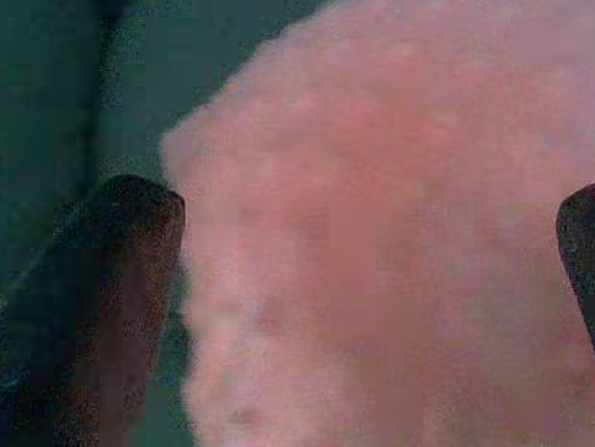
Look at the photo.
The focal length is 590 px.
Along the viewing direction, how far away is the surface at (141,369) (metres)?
0.085 m

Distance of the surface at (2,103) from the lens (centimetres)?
28.7 cm

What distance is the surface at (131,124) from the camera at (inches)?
13.2 in

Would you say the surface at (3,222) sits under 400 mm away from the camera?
yes

